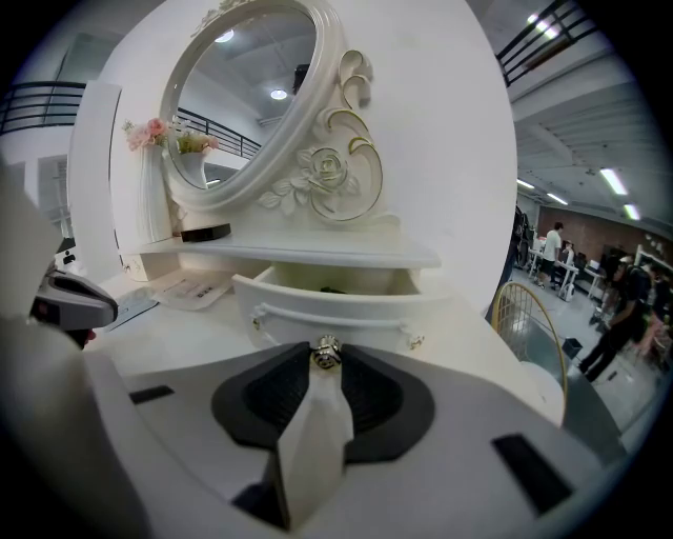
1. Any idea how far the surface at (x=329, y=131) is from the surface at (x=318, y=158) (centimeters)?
Around 5.0 cm.
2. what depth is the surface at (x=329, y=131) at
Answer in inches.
Roughly 7.8 in from the viewpoint.
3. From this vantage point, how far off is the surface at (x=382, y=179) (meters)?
Depth: 0.212 m.
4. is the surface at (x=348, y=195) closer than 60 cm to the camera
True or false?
True.
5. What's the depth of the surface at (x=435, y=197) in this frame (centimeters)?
That's 22.3 cm.
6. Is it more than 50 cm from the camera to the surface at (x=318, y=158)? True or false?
False.
